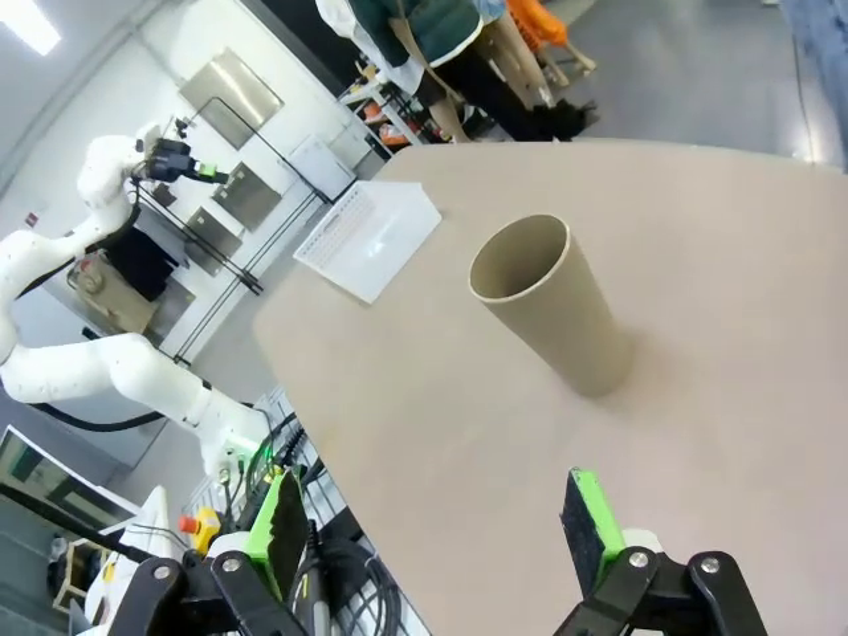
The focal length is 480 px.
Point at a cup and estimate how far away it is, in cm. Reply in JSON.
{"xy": [550, 305], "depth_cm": 32.3}
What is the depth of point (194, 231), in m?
3.675
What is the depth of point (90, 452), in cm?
354.9
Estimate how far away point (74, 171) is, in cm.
309.0
